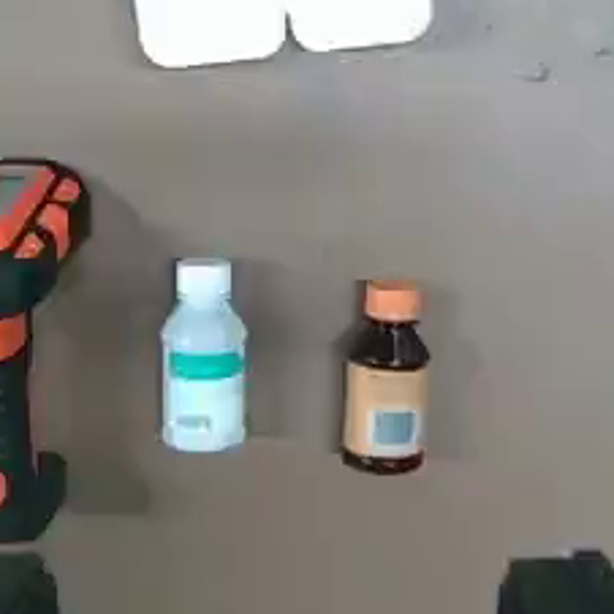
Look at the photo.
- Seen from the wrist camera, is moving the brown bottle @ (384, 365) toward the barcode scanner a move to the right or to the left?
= left
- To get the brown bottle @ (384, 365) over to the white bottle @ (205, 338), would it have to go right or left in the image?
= left
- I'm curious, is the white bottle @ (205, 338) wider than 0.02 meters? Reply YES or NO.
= YES
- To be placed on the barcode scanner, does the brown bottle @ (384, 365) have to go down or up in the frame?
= up
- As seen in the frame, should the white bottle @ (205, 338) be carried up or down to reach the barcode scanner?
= up
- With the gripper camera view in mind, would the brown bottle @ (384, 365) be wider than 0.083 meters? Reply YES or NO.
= NO
